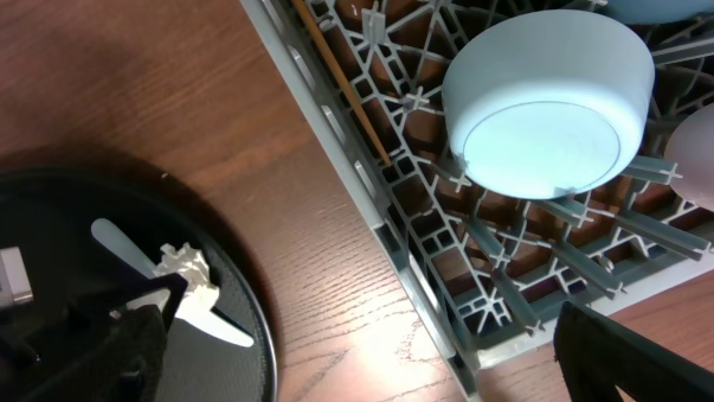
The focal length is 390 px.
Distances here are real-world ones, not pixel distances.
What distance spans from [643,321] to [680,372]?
342 mm

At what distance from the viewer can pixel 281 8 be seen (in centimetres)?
24.6

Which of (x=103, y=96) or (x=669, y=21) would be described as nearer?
(x=669, y=21)

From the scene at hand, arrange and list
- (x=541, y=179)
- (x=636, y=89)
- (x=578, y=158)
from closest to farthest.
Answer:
(x=636, y=89), (x=578, y=158), (x=541, y=179)

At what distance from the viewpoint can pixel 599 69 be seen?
0.180m

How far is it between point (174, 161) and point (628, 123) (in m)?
0.322

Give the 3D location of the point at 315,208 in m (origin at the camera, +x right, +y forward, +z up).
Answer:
(-0.035, 0.329, -0.006)

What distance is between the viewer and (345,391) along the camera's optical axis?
366 millimetres

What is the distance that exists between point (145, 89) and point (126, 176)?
77 millimetres

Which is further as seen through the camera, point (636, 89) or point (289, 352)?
point (289, 352)

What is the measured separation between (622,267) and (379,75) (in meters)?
0.249

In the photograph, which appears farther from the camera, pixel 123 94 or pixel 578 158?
pixel 123 94

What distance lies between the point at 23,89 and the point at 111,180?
0.357 ft

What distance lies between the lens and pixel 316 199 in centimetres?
32.7

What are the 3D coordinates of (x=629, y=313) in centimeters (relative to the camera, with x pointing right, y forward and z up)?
(23.7, 33.1, -9.8)

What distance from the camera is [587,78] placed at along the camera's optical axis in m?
0.179

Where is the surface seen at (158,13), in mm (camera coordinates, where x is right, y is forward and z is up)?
(-159, 302, 149)

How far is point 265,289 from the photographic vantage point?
13.72 inches

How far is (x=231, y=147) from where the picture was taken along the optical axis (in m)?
0.322

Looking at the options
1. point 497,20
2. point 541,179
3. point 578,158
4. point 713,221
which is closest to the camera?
point 578,158

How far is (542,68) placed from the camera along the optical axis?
184mm

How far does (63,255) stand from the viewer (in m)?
0.348
